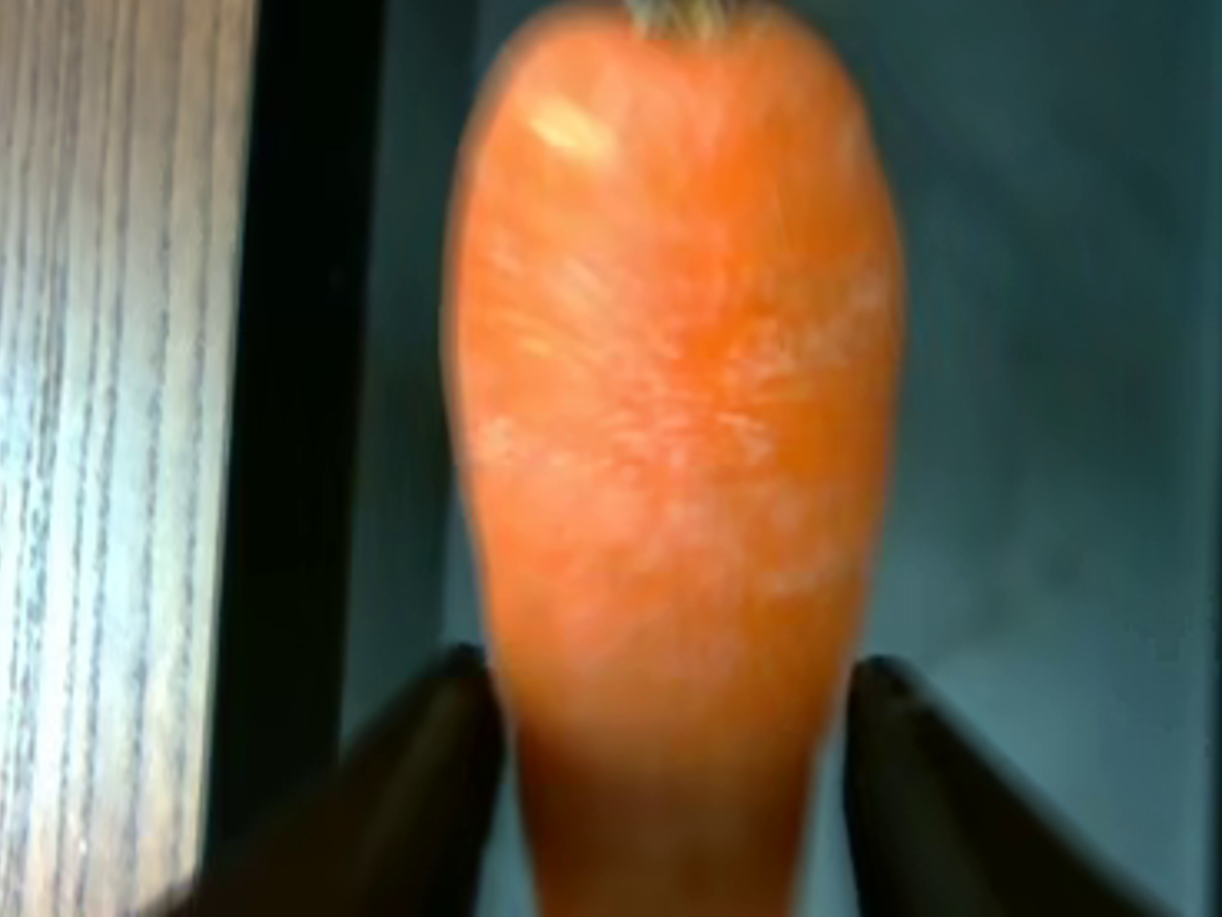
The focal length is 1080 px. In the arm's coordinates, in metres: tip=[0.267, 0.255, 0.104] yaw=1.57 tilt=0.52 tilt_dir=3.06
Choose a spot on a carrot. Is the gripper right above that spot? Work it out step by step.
Carrot: pixel (689, 616)
Going straight down, the gripper lands at: (664, 703)
Gap right in the picture ≈ 0.001 m
Gap up in the picture ≈ 0.010 m
Picture right, in the arm's axes = (cos(yaw), sin(yaw)) = (cos(1.57), sin(1.57)) = (0.001, 1.000)
Picture up, in the arm's axes = (-sin(yaw), cos(yaw)) = (-1.000, 0.001)
Move = gap right · picture right + gap up · picture up = 0.001 · (0.001, 1.000) + 0.010 · (-1.000, 0.001) = (-0.010, 0.001) m
Goal = tip + move = (0.267, 0.255) + (-0.010, 0.001) = (0.257, 0.256) m
Length of the move = √((-0.010)² + 0.001²) = 0.010 m
Lined up (within 0.02 m)? 0.010 < 0.02, so yes
